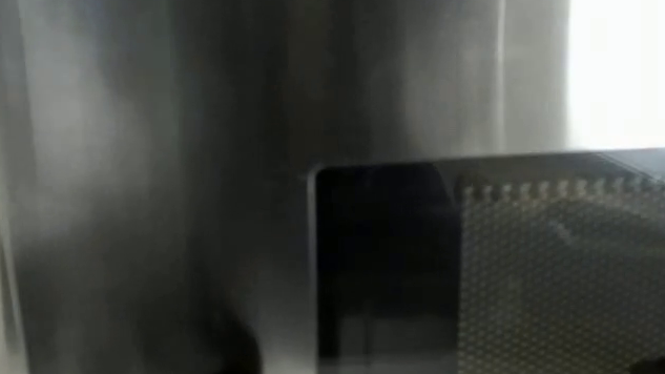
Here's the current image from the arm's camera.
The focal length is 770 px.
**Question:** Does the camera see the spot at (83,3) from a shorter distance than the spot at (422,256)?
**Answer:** yes

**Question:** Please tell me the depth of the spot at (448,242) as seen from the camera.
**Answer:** around 14.0 cm

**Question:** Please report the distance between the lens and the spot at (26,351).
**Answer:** around 13.5 cm

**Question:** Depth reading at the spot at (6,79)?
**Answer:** around 12.1 cm

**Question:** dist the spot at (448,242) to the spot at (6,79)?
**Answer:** around 8.0 cm

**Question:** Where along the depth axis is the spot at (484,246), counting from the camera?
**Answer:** around 14.0 cm

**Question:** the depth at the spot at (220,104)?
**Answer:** around 12.7 cm

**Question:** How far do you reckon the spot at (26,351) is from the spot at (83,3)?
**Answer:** around 6.3 cm

